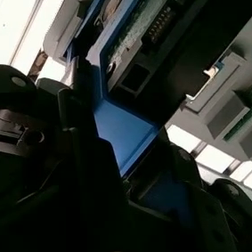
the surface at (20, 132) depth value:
0.105 m
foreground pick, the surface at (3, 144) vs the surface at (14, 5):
the surface at (3, 144)
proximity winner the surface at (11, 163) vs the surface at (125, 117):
the surface at (11, 163)
